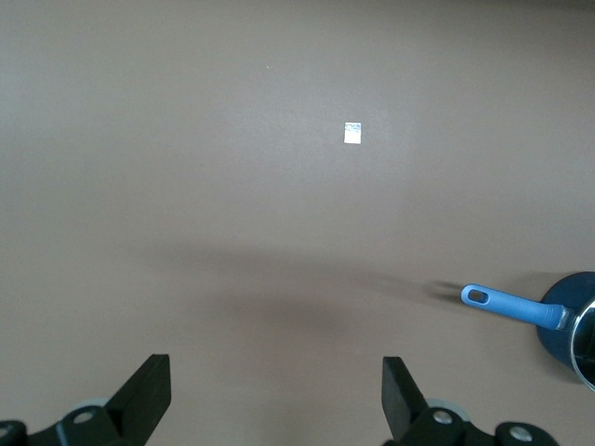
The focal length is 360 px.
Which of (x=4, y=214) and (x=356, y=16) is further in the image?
(x=4, y=214)

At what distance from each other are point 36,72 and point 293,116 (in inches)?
15.35

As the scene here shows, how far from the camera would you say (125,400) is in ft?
0.376

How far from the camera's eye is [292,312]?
1.901ft

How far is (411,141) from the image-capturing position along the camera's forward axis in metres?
0.543

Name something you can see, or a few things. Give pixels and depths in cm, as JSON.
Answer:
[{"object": "handle", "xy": [507, 304], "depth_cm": 48.1}, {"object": "pot", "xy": [570, 320], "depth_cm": 50.0}]

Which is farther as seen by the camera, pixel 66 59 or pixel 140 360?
pixel 140 360

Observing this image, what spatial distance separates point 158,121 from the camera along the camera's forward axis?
0.543m

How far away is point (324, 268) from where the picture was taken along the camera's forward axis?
1.868 feet

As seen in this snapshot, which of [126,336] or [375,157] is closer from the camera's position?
[375,157]

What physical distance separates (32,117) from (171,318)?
37.5cm

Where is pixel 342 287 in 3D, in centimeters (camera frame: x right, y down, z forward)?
(6.7, 9.6, 57.3)

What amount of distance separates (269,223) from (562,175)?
0.457m

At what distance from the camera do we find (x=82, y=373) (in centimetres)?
59.8

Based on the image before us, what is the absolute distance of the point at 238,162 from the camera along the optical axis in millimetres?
550

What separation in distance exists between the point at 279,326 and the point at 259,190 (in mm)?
220

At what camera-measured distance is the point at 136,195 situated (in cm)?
55.8

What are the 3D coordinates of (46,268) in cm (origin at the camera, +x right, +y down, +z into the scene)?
(-40.8, 6.6, 57.5)
